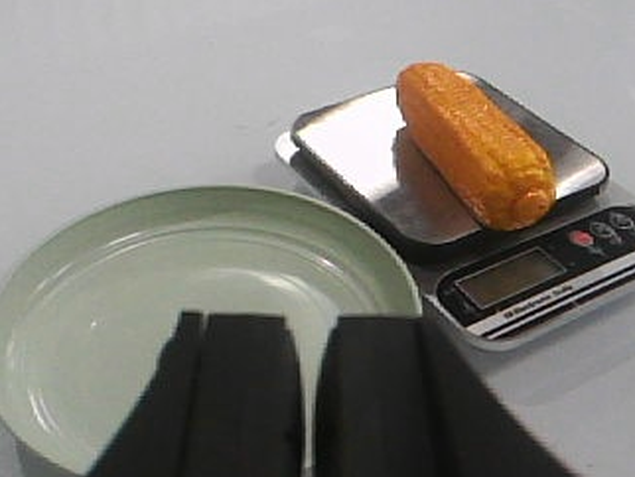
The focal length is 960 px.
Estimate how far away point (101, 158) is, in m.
0.601
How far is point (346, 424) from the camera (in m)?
0.092
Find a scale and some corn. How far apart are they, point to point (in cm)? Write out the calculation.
Scale: at (501, 286), depth ≈ 46.7 cm
Corn: at (480, 150), depth ≈ 47.1 cm
Gap in the image plane ≈ 6.6 cm
Depth gap = 47.1 - 46.7 = 0.4 cm
Total distance = sqrt(gap in the image plane^2 + depth gap^2) = sqrt(6.6^2 + 0.4^2) = 6.6 cm
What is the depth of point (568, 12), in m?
0.781
